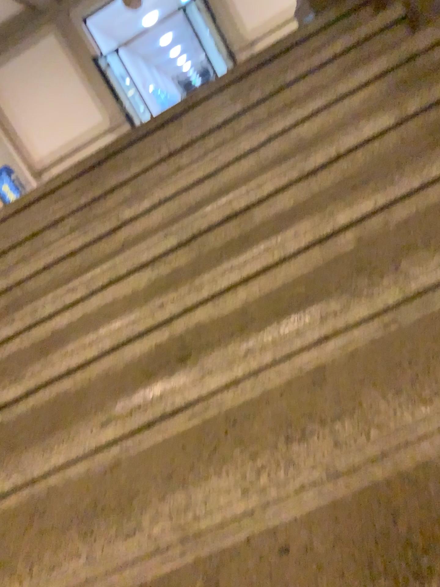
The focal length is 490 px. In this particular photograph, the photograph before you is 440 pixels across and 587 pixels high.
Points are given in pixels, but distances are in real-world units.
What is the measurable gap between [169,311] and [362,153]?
91cm

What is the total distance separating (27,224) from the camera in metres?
2.67

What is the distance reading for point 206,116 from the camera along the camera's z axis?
2.53 meters

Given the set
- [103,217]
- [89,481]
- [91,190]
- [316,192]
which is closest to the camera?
[89,481]

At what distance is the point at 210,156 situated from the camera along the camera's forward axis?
2232 mm

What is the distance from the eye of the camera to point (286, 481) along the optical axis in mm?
1146

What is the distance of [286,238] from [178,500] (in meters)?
0.92

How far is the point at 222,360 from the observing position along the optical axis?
4.71 feet

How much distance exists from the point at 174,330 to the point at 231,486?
0.67 meters

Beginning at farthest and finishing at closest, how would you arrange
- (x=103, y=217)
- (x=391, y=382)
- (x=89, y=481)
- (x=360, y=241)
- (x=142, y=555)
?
(x=103, y=217)
(x=360, y=241)
(x=89, y=481)
(x=142, y=555)
(x=391, y=382)

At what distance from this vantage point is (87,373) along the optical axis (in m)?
1.82

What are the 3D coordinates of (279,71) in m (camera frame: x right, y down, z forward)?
(0.31, -1.08, 2.45)

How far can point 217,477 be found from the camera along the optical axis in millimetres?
1200

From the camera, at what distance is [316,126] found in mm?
2051

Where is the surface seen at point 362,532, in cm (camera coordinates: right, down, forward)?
(30, 52, 103)

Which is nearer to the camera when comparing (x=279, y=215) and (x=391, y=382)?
(x=391, y=382)

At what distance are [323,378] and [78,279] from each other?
123 centimetres

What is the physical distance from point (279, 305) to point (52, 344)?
0.96 metres

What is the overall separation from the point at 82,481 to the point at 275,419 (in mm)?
654

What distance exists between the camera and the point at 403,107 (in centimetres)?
180

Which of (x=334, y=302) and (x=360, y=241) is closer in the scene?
(x=334, y=302)

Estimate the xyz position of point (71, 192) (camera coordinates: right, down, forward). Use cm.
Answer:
(-82, -53, 272)

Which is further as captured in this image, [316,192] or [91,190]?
[91,190]
